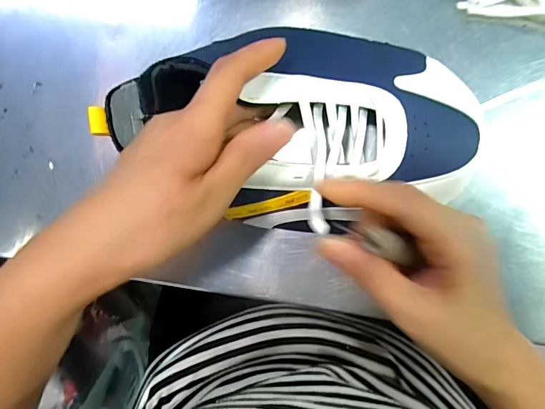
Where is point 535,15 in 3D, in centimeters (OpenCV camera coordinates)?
(18.4, -13.3, 28.6)

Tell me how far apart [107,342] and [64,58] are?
527 millimetres

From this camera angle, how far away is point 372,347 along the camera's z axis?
0.346m

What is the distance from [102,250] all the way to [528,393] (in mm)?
231

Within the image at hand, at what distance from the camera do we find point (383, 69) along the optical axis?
0.928 ft

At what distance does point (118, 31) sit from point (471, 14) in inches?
10.74

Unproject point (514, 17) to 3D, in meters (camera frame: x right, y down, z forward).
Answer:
(0.173, -0.134, 0.291)

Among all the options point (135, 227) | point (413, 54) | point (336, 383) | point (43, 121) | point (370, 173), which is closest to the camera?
point (135, 227)

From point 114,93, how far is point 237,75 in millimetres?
84

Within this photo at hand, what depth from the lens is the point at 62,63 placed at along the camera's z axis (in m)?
0.343

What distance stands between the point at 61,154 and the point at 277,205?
7.94 inches

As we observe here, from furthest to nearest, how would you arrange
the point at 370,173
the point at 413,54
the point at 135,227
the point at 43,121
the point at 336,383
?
the point at 43,121 > the point at 413,54 > the point at 370,173 > the point at 336,383 > the point at 135,227

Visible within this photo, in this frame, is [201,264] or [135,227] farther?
[201,264]

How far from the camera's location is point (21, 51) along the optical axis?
0.347m

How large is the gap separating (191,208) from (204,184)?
13 millimetres

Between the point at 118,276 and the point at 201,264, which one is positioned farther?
the point at 201,264

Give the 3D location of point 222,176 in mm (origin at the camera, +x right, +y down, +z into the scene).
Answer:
(-25, -14, 201)

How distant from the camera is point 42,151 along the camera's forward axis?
347mm

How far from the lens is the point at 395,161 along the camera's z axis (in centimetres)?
26.8

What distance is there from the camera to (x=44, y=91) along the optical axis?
1.137 feet

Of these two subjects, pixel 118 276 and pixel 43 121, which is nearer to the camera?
pixel 118 276

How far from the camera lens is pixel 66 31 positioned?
1.125 feet

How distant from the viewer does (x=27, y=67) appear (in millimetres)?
347
